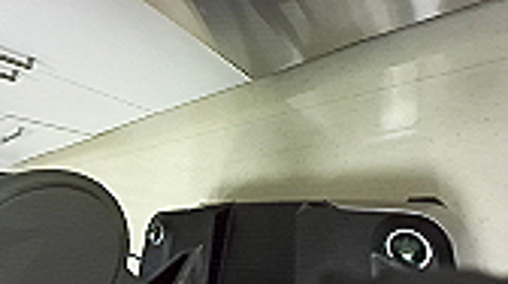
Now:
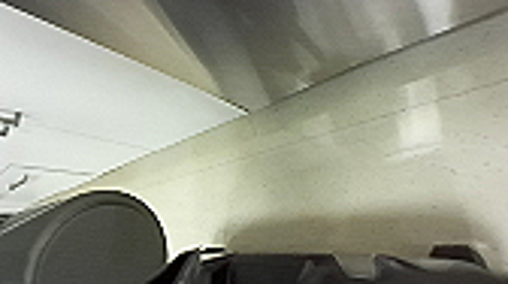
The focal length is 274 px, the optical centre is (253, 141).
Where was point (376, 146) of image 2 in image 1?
[366, 116]
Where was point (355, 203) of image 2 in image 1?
[343, 166]
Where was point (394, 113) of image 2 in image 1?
[386, 88]
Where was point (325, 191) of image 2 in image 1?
[317, 155]
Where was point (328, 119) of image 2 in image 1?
[325, 91]
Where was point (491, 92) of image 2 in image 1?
[469, 73]
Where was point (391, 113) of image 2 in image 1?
[383, 88]
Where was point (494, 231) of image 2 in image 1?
[458, 190]
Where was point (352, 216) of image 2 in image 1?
[339, 176]
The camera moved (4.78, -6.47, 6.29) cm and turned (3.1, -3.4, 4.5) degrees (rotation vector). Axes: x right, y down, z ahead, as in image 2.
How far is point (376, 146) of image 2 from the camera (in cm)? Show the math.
In image 1: (366, 116)
Lens distortion: small
Without the rotation = (366, 116) rotated by (-3.1, 3.4, -4.5) degrees = (383, 121)
Disparity in y = 121 - 146 = -25 px
Pixels from centre = 121 - 141 = -20 px
Depth = (focal length × move down - pixels from centre × move ahead) / disparity = (274 × (-6.47) - (-20) × 6.29) / (-25) = (-1772.78 - (-125.8)) / (-25) = -1646.98 / (-25) = 65.9 cm
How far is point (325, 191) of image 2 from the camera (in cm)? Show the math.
In image 1: (317, 155)
Lens distortion: small
Without the rotation = (317, 155) rotated by (-3.1, 3.4, -4.5) degrees = (336, 164)
Disparity in y = 164 - 191 = -27 px
Pixels from centre = 164 - 141 = 23 px
Depth = (focal length × move down - pixels from centre × move ahead) / disparity = (274 × (-6.47) - 23 × 6.29) / (-27) = (-1772.78 - 144.67) / (-27) = -1917.45 / (-27) = 71.0 cm
